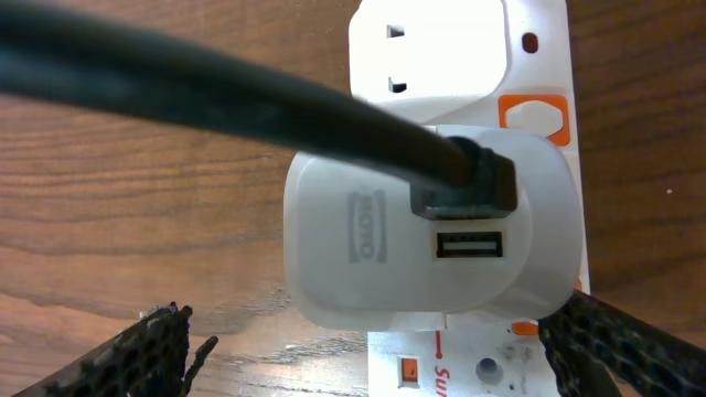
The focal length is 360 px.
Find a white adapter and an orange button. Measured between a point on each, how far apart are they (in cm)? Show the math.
White adapter: pixel (393, 270), depth ≈ 7.7 cm
Orange button: pixel (509, 100), depth ≈ 10.6 cm
Offset across the image ≈ 5.8 cm
Depth offset = 10.6 - 7.7 = 2.9 cm
Distance = √(offset across the image² + depth offset²) = √(5.8² + 2.9²) = 6.5 cm
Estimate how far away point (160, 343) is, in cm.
8.5
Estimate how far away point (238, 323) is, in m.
0.151
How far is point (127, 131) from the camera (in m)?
0.175
